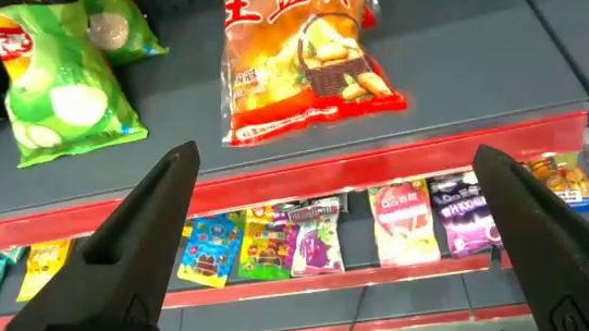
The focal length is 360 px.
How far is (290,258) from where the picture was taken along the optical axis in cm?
70.1

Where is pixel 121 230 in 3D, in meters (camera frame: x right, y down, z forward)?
(-0.042, 0.016, 0.089)

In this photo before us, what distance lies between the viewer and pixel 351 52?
0.310 meters

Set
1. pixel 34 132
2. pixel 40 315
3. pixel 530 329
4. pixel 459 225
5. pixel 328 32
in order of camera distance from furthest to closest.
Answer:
1. pixel 530 329
2. pixel 459 225
3. pixel 34 132
4. pixel 328 32
5. pixel 40 315

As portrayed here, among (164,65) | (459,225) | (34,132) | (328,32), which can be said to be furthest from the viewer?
(459,225)

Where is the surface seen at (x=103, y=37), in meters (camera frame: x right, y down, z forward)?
(-0.229, -0.154, 0.446)

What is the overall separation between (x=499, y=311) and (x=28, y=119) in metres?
1.057

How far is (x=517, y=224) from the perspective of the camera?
96mm

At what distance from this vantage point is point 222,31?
47.0 centimetres

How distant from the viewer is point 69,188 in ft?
1.310

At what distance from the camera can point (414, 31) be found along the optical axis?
0.379 m

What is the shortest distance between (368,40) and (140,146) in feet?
0.899

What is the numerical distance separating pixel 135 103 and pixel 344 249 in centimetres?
44.9

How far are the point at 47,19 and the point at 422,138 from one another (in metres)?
0.374

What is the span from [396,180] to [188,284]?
1.875ft

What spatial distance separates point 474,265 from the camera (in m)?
0.633

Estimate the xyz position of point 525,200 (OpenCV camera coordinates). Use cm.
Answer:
(6.2, 0.9, 9.2)

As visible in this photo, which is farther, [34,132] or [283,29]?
[34,132]

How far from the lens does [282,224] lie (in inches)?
28.87

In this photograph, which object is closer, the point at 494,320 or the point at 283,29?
the point at 283,29

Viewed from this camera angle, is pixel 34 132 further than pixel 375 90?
Yes

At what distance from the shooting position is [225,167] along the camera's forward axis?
354mm

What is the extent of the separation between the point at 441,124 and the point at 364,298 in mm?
793
